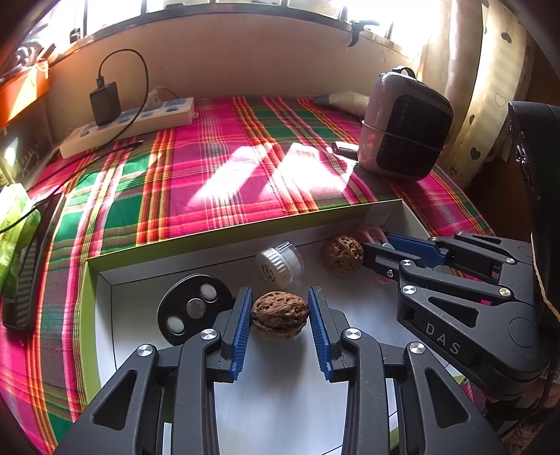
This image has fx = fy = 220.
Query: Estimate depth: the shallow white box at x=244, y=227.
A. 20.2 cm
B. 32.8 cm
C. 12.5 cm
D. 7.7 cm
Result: C
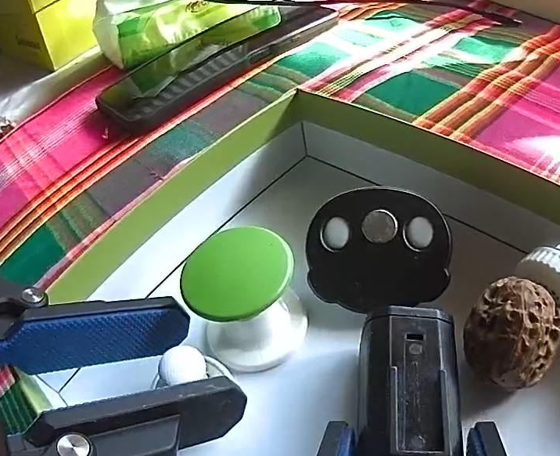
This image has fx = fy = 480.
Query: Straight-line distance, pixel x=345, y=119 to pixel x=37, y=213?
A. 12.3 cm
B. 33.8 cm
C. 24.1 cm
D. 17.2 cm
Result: D
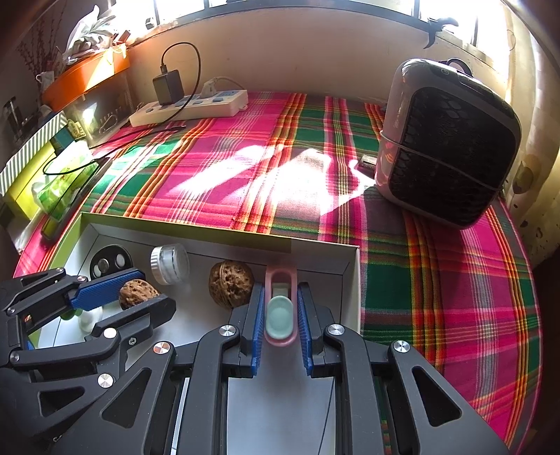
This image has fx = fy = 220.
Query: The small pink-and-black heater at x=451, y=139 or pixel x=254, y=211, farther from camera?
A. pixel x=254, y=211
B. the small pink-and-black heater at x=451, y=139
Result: A
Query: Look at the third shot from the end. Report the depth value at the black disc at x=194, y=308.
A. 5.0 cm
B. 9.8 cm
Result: B
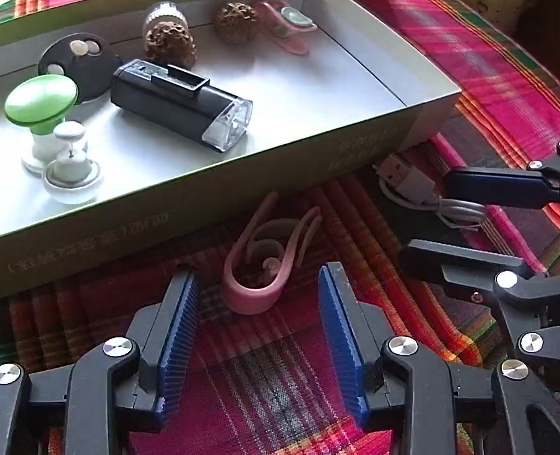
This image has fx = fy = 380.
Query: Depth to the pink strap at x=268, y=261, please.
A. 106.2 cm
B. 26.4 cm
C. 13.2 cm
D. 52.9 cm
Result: C
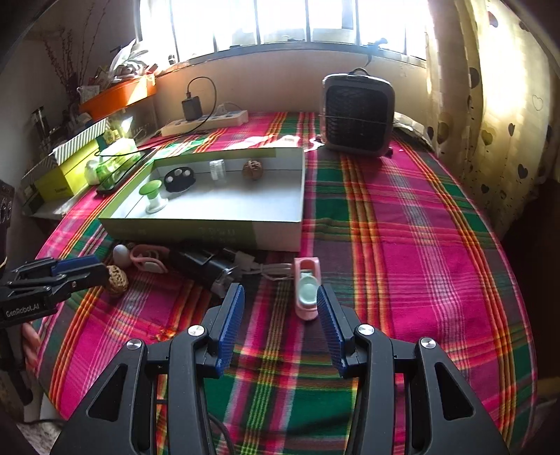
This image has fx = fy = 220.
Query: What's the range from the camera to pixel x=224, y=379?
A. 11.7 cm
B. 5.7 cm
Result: A
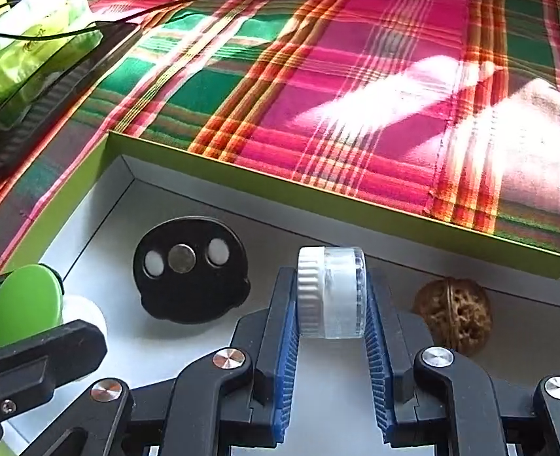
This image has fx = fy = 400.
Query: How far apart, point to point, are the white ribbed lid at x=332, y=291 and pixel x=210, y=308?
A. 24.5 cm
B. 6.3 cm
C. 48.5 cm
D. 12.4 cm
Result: B
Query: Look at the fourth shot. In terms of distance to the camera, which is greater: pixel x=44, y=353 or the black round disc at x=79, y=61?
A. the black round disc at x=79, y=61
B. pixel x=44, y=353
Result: A
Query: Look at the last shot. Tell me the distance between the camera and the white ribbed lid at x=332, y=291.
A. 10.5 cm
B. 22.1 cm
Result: A
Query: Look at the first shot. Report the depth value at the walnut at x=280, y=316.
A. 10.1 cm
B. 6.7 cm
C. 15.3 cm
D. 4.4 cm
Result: A
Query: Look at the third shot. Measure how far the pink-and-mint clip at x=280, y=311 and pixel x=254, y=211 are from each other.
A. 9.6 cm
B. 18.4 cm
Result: A
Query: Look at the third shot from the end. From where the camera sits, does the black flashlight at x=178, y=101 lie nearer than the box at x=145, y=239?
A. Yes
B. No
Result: B
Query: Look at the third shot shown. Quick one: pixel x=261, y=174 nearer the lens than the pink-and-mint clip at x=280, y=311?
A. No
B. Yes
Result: A
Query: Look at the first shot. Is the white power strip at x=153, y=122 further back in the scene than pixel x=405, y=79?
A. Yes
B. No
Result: A
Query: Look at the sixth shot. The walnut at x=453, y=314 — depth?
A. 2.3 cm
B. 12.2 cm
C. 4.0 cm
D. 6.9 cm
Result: B
